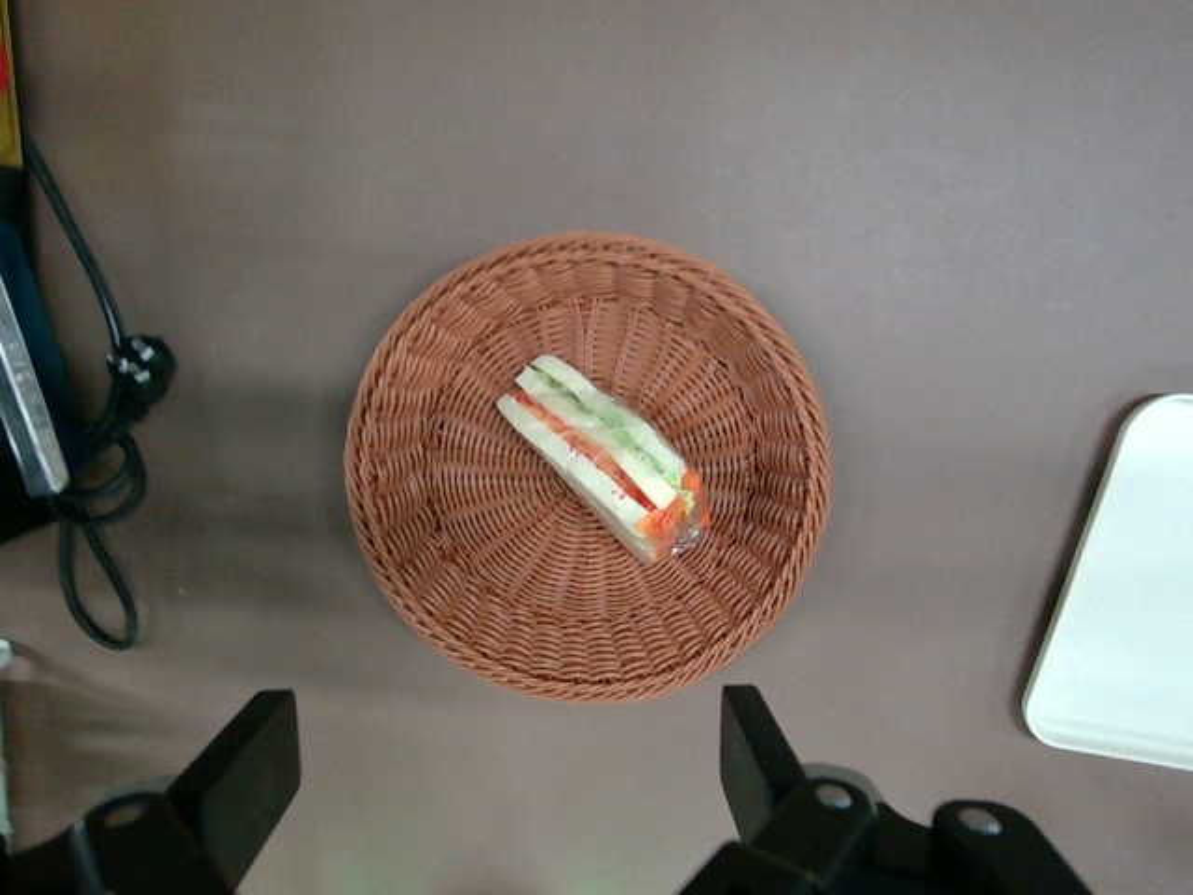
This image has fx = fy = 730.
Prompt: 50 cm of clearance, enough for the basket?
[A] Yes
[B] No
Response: [A] Yes

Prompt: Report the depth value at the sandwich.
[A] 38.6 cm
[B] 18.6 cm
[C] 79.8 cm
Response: [A] 38.6 cm

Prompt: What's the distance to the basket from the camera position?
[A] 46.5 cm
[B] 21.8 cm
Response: [A] 46.5 cm

